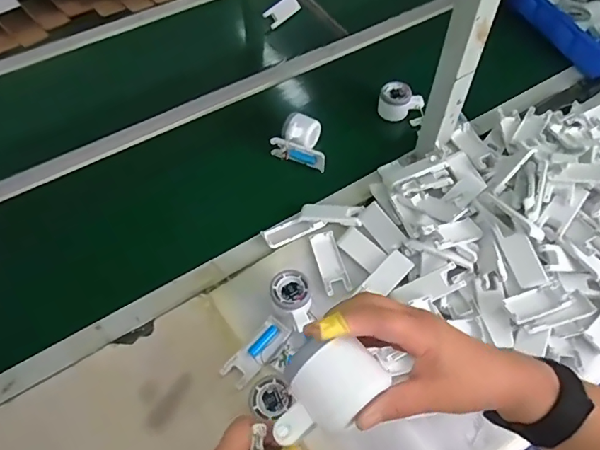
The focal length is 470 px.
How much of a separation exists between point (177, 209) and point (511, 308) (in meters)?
0.49

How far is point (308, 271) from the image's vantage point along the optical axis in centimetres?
70.8

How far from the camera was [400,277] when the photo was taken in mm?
682

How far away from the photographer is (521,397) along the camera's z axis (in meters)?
0.32

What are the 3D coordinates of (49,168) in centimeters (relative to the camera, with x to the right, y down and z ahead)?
(-44.7, -10.2, 83.9)

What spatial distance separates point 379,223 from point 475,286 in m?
0.17

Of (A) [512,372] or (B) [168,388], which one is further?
(B) [168,388]

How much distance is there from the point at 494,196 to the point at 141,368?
0.56 m

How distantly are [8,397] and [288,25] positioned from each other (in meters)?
0.88

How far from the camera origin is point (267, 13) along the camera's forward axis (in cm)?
102.1

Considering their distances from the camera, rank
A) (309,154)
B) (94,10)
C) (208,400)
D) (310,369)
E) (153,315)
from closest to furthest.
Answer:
(310,369) → (208,400) → (153,315) → (309,154) → (94,10)

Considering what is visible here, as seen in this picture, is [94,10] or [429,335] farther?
[94,10]

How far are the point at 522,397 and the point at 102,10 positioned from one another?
1112mm

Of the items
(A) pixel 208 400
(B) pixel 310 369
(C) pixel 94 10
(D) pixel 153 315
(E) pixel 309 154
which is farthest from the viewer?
(C) pixel 94 10

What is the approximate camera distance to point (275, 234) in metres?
0.73

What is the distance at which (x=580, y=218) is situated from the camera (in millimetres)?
692

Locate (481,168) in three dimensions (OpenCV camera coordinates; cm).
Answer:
(29.4, -9.2, 76.0)

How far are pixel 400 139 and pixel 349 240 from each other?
290 mm

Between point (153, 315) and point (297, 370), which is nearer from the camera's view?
point (297, 370)

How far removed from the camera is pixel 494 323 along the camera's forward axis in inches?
25.34

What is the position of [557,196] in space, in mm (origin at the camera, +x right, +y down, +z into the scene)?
(377, -42, 686)

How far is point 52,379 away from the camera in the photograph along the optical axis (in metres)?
0.62

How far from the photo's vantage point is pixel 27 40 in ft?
3.31
